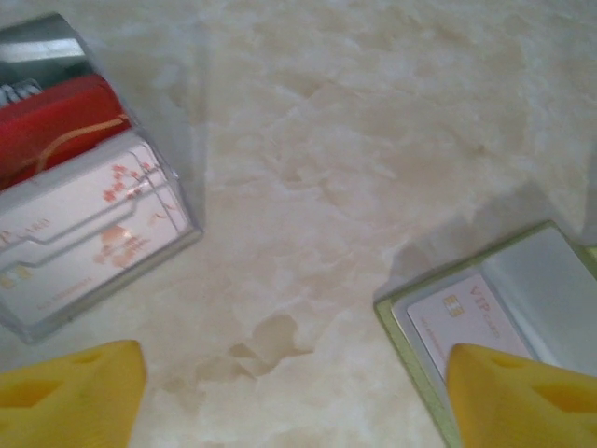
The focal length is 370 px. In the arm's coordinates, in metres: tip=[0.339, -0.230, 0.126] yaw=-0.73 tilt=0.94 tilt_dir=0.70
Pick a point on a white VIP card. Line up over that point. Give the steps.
White VIP card: pixel (463, 313)
Spot straight below the gripper: (255, 387)
Error right in the picture ≈ 0.118 m
Error up in the picture ≈ 0.042 m
Picture right, in the arm's axes = (cos(yaw), sin(yaw)) = (cos(-0.73), sin(-0.73)) = (0.745, -0.667)
Picture up, in the arm's axes = (-sin(yaw), cos(yaw)) = (0.667, 0.745)
Move = error right * picture right + error up * picture up = 0.118 * (0.745, -0.667) + 0.042 * (0.667, 0.745) = (0.116, -0.047) m
New position = tip + move = (0.339, -0.230) + (0.116, -0.047) = (0.455, -0.277) m
Distance to move = sqrt(0.116^2 + (-0.047)^2) = 0.125 m
Lined up to begin with (within 0.02 m)? 0.125 >= 0.02, so no
